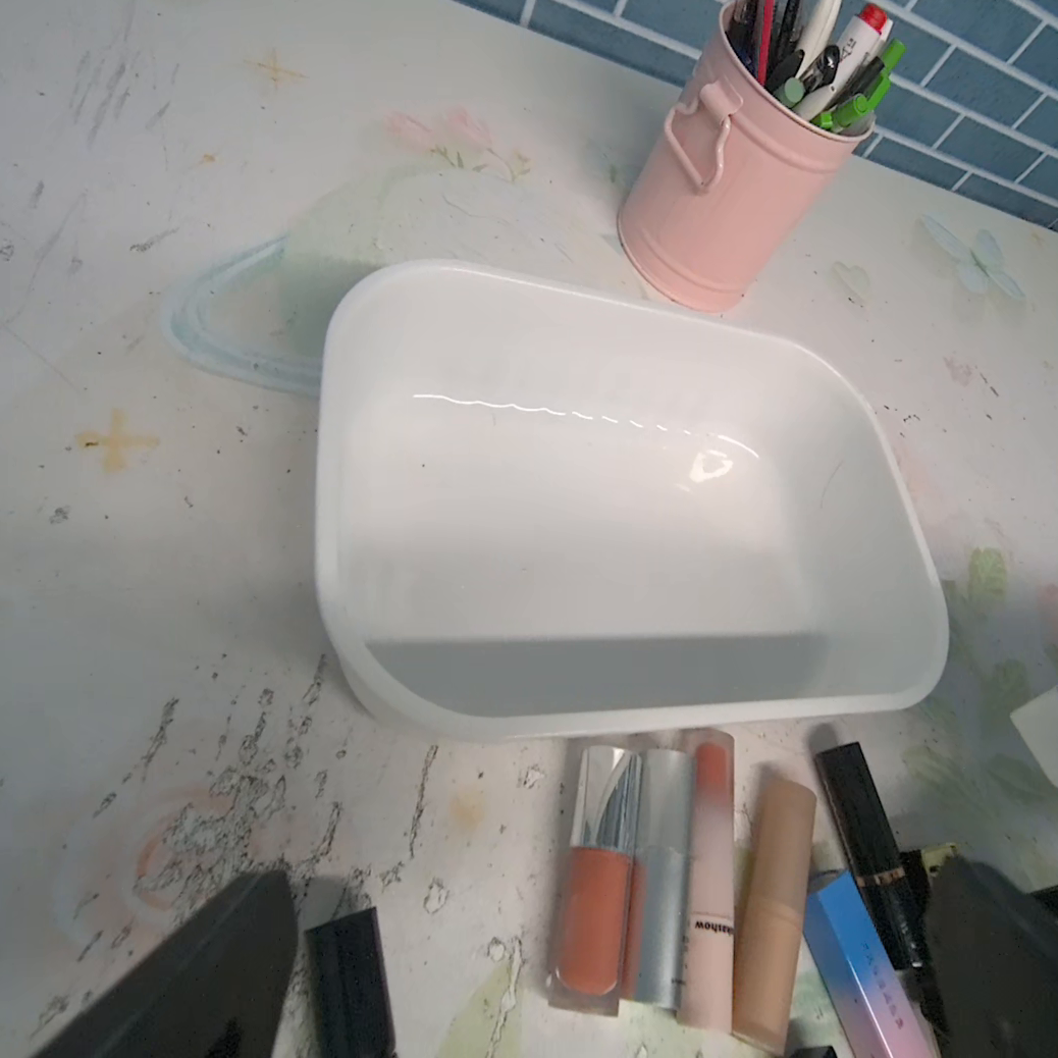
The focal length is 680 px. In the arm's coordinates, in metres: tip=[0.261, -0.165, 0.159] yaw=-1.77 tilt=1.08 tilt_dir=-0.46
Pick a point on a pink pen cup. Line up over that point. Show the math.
Pink pen cup: at (744, 163)
Going straight down, the gripper lands at: (392, 914)
Gap right in the image ≈ 0.104 m
Gap up in the image ≈ 0.297 m
Image right, in the arm's axes = (cos(yaw), sin(yaw)) = (cos(-1.77), sin(-1.77)) = (-0.198, -0.980)
Image up, in the arm's axes = (-sin(yaw), cos(yaw)) = (0.980, -0.198)
Move = gap right · image right + gap up · image up = 0.104 · (-0.198, -0.980) + 0.297 · (0.980, -0.198) = (0.270, -0.161) m
Target = tip + move = (0.261, -0.165) + (0.270, -0.161) = (0.531, -0.326) m
Distance to move = √(0.270² + (-0.161)²) = 0.314 m
Lined up to begin with (within 0.02 m)? 0.314 ≥ 0.02, so no
